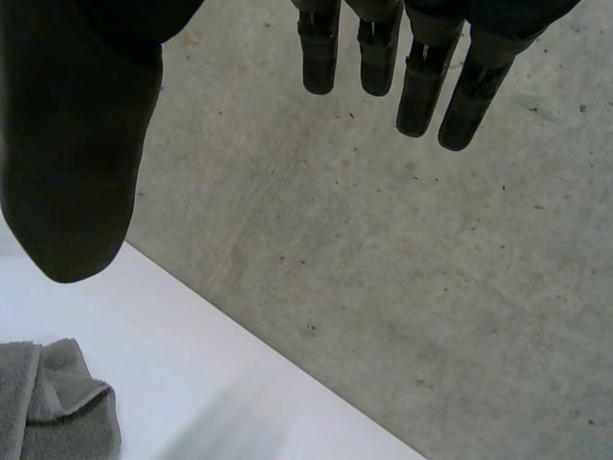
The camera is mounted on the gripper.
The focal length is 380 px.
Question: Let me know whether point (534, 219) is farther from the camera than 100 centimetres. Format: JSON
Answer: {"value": false}

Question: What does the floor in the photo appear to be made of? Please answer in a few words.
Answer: Grey concrete

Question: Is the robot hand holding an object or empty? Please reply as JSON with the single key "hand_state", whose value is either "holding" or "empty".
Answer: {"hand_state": "empty"}

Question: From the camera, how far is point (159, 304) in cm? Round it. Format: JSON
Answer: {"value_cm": 63}

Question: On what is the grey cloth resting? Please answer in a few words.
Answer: On the white surface

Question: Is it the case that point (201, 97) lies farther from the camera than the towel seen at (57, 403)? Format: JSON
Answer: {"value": true}

